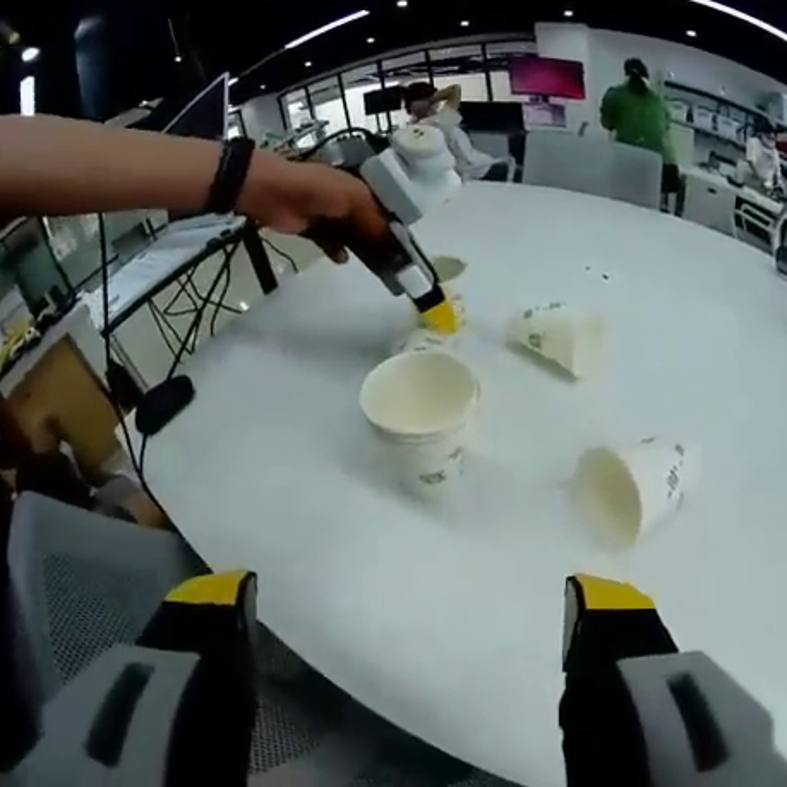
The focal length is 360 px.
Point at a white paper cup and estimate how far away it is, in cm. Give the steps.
Position in the image: (419, 400)
Edges: (380, 444), (478, 397)
Size in the image = √((478 - 380)² + (444 - 397)²) = 109 px
Actual size ≈ 6.5 cm
Distance = focal length · actual size / size in the image = 360 · 6.5 / 109 = 21.5 cm
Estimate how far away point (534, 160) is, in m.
0.884
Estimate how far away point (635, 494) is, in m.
0.182
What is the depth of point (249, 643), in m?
0.073
